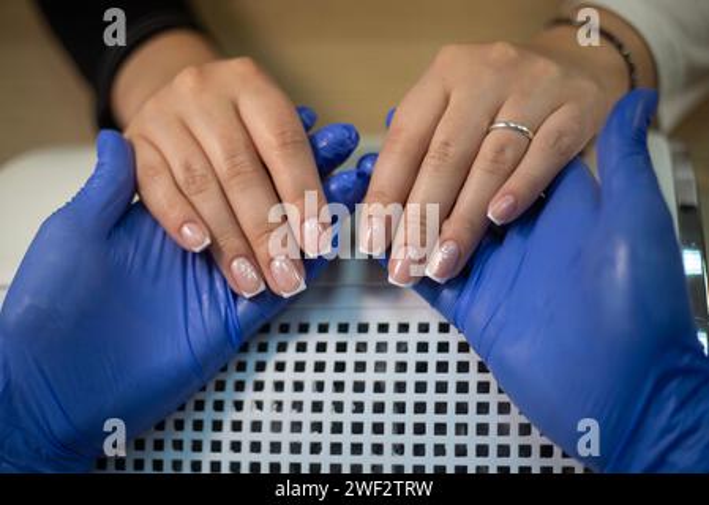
The silver ring at (513,128) lies at roughly 0.473 meters from the camera.
Pixel (545,220) lies at roughly 0.456 meters from the camera.
The black bracelet at (611,41) lies at roughly 0.540 meters from the camera.
Pixel (346,322) lies at roughly 0.463 meters from the camera.
Pixel (16,376) lies at roughly 0.447 meters from the camera.
Pixel (258,191) lies at roughly 0.471 meters from the camera.
The direct distance between the silver ring at (513,128) and the black bracelet at (611,41) works out to 0.104 meters.
